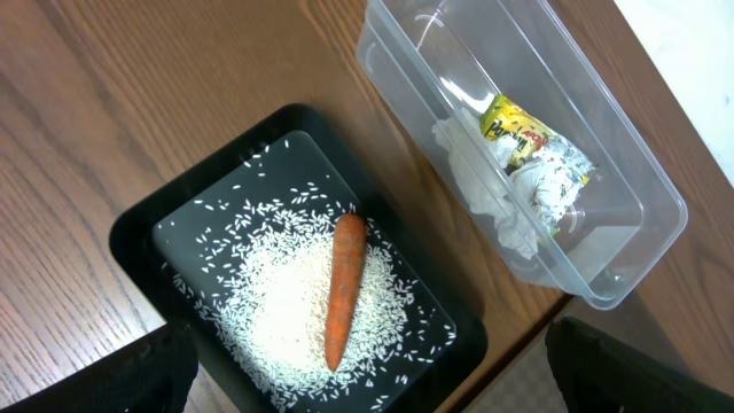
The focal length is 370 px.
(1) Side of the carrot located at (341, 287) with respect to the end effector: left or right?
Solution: left
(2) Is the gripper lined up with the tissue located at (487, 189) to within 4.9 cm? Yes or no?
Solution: No.
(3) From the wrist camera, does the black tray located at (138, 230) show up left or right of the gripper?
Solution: left
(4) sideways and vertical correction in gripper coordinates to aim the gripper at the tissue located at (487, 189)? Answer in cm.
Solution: right by 9.7, down by 4.8
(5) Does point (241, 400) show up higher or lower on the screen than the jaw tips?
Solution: Lower.
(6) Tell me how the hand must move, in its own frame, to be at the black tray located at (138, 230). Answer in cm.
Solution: left by 18.0, down by 7.1, forward by 18.0
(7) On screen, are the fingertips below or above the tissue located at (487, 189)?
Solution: Below.
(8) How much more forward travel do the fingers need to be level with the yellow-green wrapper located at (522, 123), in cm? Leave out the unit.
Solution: 28.0
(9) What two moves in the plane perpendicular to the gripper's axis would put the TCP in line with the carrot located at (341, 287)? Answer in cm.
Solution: left by 2.3, down by 12.4
